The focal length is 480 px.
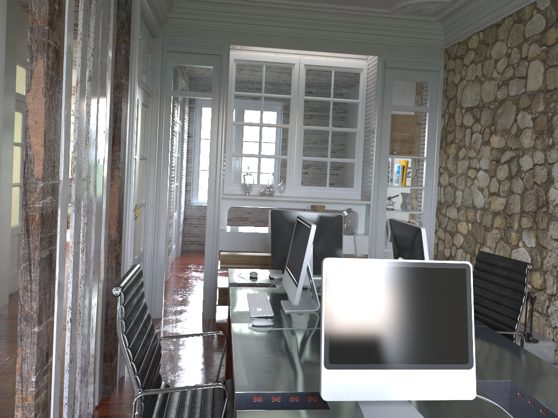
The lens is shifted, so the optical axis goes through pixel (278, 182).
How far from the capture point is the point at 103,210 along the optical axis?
2.85 m

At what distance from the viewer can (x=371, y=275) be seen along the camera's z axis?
149 cm

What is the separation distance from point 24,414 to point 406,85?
5.30m

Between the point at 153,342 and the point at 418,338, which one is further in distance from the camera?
the point at 153,342

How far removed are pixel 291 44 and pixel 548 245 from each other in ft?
9.37

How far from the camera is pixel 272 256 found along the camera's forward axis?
325cm

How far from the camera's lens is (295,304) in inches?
94.2

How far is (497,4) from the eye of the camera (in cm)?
387

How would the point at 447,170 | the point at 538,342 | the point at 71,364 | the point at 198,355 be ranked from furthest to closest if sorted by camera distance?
the point at 447,170
the point at 198,355
the point at 538,342
the point at 71,364

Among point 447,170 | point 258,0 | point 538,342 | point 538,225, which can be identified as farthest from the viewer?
point 447,170

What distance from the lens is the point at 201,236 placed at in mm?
8394

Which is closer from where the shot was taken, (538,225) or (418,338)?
(418,338)

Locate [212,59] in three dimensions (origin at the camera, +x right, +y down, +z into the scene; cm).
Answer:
(-64, -118, 461)

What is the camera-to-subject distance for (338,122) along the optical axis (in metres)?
5.14

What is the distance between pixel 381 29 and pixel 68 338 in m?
3.86

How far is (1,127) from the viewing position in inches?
81.1

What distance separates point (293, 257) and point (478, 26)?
9.34ft

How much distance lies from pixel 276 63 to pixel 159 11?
136 centimetres

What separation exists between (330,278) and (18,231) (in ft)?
15.9

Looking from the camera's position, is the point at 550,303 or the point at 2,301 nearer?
the point at 550,303

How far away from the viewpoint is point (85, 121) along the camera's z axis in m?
2.42

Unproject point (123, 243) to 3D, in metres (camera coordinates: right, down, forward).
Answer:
(-1.03, 0.41, 3.21)

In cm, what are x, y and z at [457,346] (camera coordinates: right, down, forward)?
(55, 51, 149)
